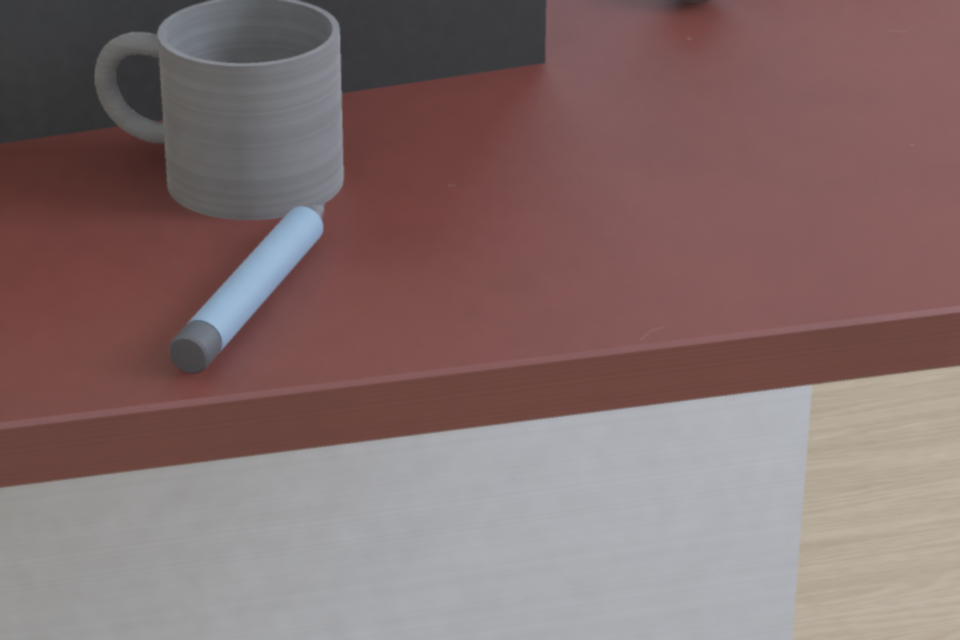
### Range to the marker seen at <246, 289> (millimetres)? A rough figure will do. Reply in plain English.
The marker seen at <246, 289> sits about 1023 mm away.

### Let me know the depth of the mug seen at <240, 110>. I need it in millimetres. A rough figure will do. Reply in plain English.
Roughly 1087 mm.

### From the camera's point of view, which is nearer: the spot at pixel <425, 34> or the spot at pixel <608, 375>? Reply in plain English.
The spot at pixel <608, 375>, by the look of it.

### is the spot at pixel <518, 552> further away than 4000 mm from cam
no

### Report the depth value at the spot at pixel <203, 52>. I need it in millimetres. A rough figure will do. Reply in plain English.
About 1149 mm.

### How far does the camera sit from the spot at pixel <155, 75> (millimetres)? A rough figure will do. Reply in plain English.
It's about 1196 mm away.

